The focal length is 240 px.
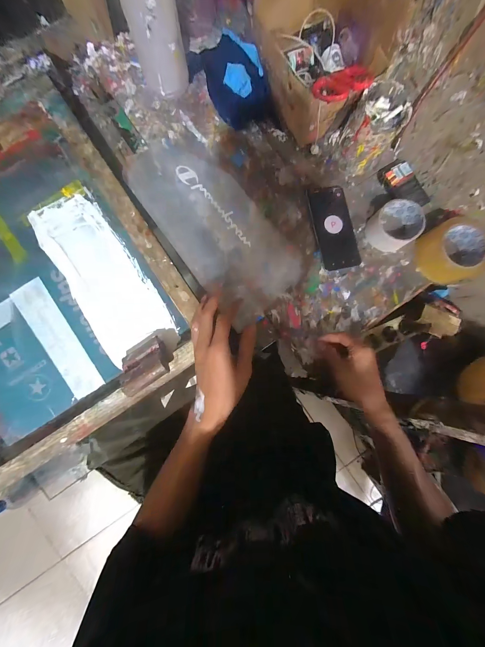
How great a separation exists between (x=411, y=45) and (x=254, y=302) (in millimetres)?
462

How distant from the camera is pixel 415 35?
1.171 ft

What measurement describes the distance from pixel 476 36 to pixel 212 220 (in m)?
0.43

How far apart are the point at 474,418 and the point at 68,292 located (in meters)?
0.70

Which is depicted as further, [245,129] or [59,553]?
[59,553]

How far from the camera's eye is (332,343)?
396 millimetres

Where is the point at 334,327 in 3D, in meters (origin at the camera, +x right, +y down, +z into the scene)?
(0.172, 0.007, 0.444)

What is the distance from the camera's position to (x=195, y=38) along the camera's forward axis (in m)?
0.47

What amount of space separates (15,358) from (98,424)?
8.26 inches

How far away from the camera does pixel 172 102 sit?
0.46 meters

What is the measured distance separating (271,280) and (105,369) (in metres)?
0.35

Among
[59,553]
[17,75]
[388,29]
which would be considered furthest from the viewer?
[59,553]

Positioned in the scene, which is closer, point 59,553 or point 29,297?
point 29,297

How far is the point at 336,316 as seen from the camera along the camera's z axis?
0.45m

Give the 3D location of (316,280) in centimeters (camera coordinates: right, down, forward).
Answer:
(14.1, -8.1, 45.2)

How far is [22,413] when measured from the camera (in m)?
0.43

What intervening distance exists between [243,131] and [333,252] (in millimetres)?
295

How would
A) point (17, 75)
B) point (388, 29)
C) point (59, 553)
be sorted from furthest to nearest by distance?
point (59, 553), point (17, 75), point (388, 29)

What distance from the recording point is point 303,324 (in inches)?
17.42

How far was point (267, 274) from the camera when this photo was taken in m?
0.45

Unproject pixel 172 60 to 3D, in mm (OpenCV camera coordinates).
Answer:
(-120, -447, 403)

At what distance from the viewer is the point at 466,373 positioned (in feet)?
1.73
